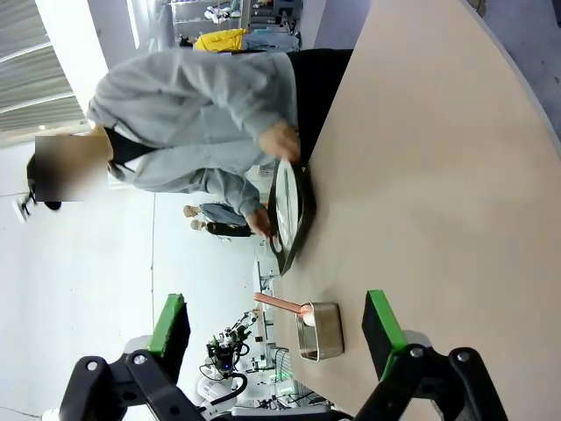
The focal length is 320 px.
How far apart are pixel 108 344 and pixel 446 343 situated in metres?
5.918

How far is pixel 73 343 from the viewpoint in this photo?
4576 millimetres

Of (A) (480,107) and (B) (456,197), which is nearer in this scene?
(A) (480,107)

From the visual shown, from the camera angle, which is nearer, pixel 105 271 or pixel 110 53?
pixel 110 53

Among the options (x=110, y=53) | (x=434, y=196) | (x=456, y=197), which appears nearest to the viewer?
(x=456, y=197)

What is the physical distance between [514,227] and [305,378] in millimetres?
865

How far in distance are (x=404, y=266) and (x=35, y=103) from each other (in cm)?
624.0

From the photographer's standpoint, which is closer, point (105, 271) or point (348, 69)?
point (348, 69)

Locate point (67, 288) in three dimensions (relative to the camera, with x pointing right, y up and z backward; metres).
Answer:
(-3.940, -1.335, -4.808)

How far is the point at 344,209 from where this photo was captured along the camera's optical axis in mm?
578

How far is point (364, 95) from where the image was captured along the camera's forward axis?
45.9 centimetres

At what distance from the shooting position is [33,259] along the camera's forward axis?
15.597ft

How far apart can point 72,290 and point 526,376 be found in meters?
6.270

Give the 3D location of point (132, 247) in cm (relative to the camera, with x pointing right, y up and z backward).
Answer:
(-269.4, -57.0, -531.9)

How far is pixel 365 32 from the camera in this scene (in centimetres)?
42.1

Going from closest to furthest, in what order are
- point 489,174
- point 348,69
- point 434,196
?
point 489,174
point 434,196
point 348,69

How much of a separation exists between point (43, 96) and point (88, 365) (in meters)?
6.110

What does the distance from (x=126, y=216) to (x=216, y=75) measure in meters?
5.481

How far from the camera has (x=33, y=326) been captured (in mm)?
4417

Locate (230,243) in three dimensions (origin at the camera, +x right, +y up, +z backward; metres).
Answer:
(-0.938, -0.493, -5.735)

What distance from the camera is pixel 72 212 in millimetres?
5202

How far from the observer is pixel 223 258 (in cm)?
563.5

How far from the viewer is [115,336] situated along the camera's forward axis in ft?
15.814
